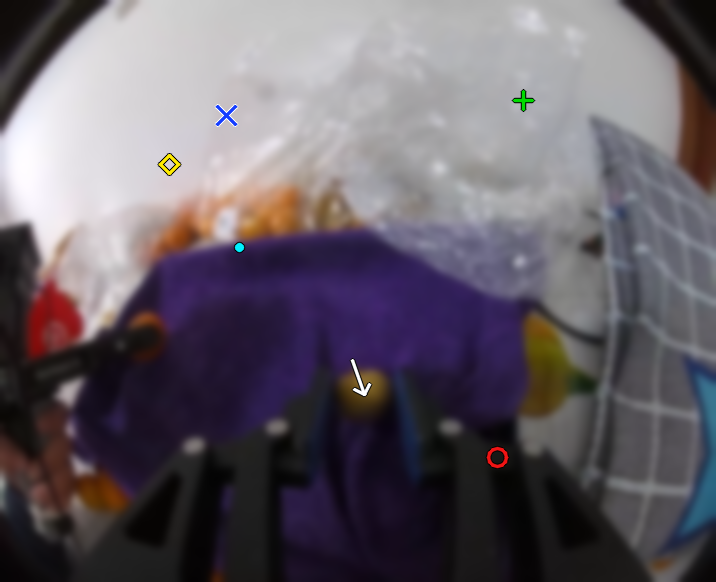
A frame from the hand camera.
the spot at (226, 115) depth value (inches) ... 9.5
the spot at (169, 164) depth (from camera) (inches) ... 13.8
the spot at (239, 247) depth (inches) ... 8.4
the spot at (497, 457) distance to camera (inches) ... 2.6
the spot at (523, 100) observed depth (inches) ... 3.8
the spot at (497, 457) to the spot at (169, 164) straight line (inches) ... 22.1
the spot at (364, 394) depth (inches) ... 4.5
